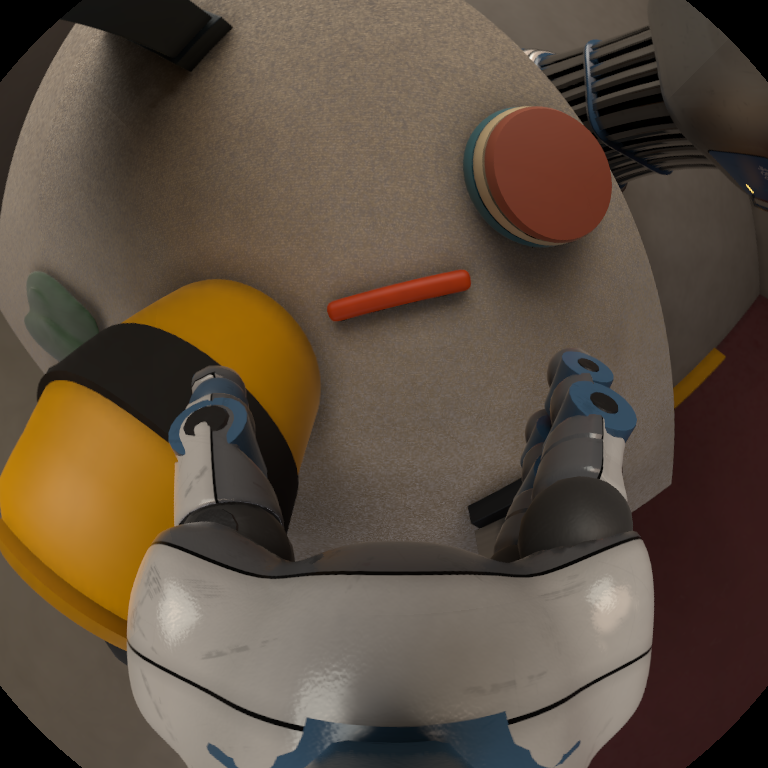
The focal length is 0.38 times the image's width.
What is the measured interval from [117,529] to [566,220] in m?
0.373

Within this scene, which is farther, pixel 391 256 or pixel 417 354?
pixel 417 354

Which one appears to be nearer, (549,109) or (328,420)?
(549,109)

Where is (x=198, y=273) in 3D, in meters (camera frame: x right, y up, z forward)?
(-0.214, 0.128, 0.277)

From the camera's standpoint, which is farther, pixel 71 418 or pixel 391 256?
pixel 391 256

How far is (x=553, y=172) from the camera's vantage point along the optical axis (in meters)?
0.171

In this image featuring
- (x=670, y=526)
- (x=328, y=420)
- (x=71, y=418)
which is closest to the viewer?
(x=71, y=418)

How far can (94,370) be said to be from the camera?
113 mm

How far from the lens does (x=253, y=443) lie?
0.081 metres

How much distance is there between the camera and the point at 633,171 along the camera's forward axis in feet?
1.369

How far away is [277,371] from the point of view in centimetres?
24.2

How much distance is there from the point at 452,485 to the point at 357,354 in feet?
0.930

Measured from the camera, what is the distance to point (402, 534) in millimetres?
566

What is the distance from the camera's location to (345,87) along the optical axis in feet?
0.568

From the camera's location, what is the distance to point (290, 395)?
25.1 centimetres

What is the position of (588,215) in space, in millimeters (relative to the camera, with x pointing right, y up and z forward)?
(182, 150, 188)

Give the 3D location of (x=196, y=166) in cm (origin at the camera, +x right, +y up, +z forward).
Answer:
(-20.0, 23.2, 20.7)

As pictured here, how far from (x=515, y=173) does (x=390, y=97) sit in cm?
13.8

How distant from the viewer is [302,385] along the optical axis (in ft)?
0.920

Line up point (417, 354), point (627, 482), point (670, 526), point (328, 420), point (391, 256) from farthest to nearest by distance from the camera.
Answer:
point (670, 526), point (627, 482), point (328, 420), point (417, 354), point (391, 256)

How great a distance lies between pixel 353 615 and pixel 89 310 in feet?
1.821

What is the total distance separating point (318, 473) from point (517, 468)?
330mm

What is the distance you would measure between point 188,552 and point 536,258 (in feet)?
1.114
